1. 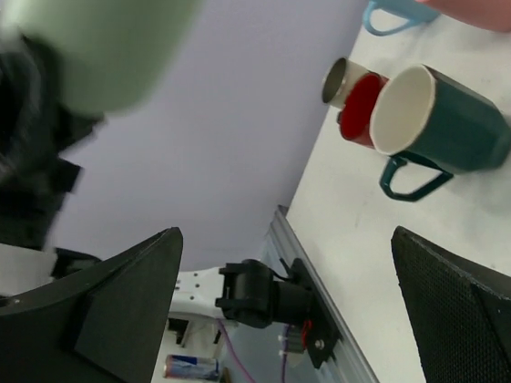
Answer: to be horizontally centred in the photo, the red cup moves left.
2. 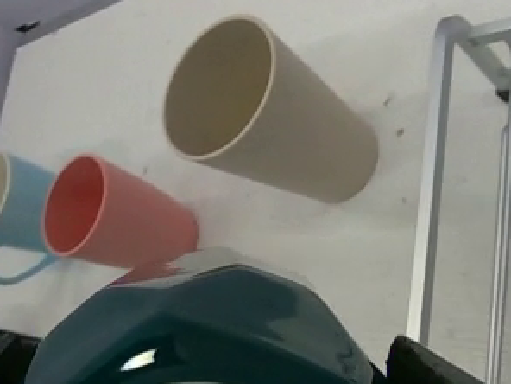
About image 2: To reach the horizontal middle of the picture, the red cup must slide right.
